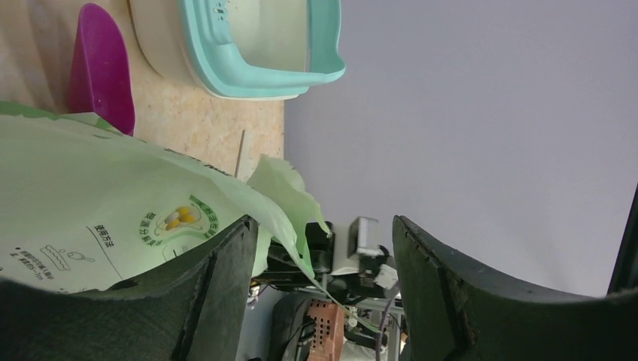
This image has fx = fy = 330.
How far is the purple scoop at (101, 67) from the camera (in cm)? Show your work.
Actual size ~ 5.2 cm
Edges: (72, 64), (128, 71)
Size in pixels = sqrt((128 - 72)**2 + (71 - 64)**2) = 56 px
Depth = focal length * actual size / size in pixels = 330 * 5.2 / 56 = 30.6 cm
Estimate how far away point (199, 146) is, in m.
0.543
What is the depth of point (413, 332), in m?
0.112
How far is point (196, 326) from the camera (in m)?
0.079
